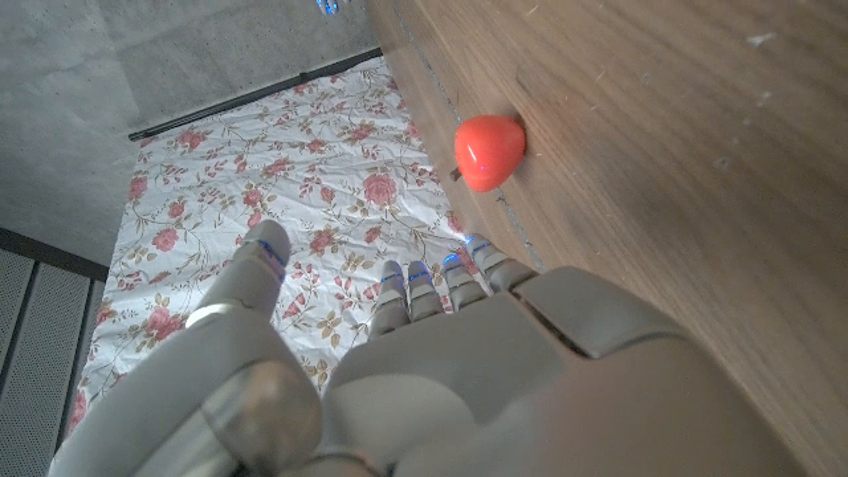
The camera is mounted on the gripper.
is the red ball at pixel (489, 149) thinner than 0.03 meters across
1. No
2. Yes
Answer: 1
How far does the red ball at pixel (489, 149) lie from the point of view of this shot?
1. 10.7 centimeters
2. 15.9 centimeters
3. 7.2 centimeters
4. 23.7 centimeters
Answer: 4
